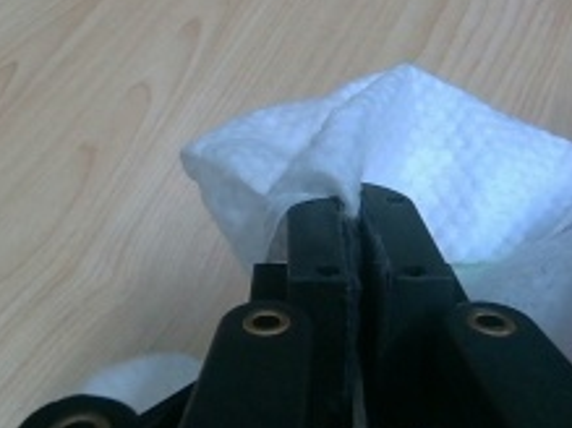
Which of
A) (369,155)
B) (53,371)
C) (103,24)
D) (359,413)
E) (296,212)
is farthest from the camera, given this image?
(103,24)

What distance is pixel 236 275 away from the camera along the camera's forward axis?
0.732ft

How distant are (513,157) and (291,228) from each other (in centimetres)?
6.9

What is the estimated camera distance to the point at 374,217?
9.7 cm

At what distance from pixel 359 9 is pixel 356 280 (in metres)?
0.243

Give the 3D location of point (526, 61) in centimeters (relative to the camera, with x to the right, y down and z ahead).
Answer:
(12.4, -7.9, 28.9)

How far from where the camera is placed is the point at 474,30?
11.75 inches

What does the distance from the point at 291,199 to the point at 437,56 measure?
0.203 metres

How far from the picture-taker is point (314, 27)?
0.295m

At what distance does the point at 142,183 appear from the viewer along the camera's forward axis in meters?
0.243

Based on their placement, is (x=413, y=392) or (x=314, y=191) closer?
(x=413, y=392)

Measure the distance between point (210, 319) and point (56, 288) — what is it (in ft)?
0.201

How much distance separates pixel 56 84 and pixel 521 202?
8.71 inches

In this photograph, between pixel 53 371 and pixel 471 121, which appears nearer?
pixel 471 121

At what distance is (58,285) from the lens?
0.719 feet

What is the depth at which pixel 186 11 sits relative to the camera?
0.973 feet

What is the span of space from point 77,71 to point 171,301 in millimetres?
130

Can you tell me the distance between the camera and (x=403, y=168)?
0.446ft

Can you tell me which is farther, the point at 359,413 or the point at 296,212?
the point at 296,212

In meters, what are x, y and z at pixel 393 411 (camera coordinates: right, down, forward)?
(0.015, 0.028, 0.079)

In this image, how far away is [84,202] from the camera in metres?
0.238

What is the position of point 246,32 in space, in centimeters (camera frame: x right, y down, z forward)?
(-2.0, -9.3, 29.0)

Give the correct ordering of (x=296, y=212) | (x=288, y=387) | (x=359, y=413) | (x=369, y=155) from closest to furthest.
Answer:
(x=288, y=387)
(x=359, y=413)
(x=296, y=212)
(x=369, y=155)
